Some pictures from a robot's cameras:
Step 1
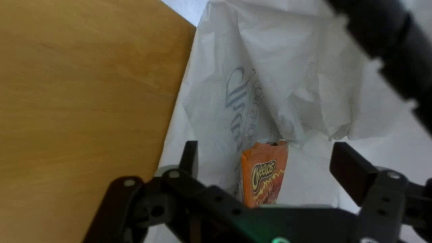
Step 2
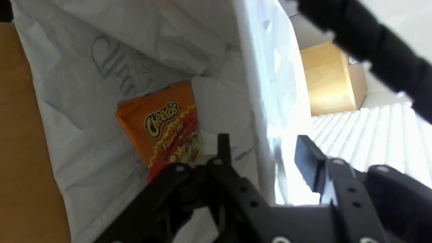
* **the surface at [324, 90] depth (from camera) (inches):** 63.4
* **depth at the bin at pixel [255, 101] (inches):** 5.1
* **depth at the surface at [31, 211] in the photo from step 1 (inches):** 5.2
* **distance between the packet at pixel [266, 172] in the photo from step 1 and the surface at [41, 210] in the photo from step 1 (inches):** 7.5
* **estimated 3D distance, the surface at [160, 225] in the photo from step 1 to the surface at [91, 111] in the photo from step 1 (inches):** 3.9
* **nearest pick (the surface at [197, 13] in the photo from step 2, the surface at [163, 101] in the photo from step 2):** surface at [197, 13] in the photo from step 2
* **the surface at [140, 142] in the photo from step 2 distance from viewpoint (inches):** 9.6
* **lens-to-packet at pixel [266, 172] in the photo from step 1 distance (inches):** 10.2
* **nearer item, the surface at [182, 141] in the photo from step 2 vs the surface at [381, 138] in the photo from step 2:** surface at [182, 141] in the photo from step 2
